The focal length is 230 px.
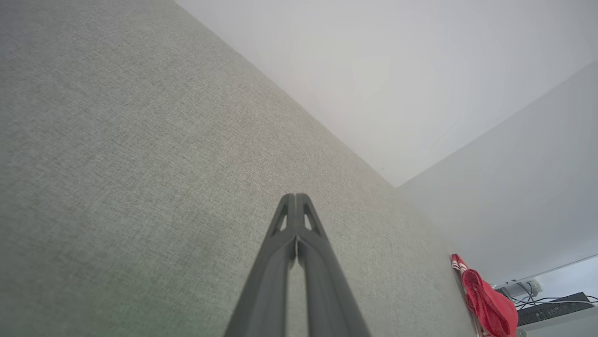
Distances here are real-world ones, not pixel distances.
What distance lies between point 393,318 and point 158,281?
24.6 cm

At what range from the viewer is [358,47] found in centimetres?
57.2

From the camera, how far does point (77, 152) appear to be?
14.6cm

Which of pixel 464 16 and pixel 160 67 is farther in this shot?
pixel 464 16

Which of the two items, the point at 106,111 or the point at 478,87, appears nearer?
the point at 106,111

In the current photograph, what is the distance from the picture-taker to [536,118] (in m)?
0.609

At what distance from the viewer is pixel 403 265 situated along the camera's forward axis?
0.318 meters

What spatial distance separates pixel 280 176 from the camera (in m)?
0.256

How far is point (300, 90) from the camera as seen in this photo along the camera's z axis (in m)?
0.652

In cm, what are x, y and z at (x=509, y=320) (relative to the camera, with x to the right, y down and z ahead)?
(35.9, 27.7, 35.8)

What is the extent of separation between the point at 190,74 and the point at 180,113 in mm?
73

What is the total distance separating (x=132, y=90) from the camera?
0.664ft

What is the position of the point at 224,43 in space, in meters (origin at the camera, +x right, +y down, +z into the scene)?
(-0.130, -0.203, 0.405)

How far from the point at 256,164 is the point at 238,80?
153mm

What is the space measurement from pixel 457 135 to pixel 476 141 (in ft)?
0.221

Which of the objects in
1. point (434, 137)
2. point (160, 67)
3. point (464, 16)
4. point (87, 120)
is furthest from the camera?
point (434, 137)

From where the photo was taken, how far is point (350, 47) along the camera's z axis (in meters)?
0.576

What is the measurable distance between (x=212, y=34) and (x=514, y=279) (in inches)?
64.59

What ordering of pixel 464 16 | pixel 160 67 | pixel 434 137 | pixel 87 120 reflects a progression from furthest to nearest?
pixel 434 137 → pixel 464 16 → pixel 160 67 → pixel 87 120

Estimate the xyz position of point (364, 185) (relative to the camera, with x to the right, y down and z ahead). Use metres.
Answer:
(0.113, 0.046, 0.389)

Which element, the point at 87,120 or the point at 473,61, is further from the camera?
the point at 473,61

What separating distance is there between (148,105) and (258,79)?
8.52 inches

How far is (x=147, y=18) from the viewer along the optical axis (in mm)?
288
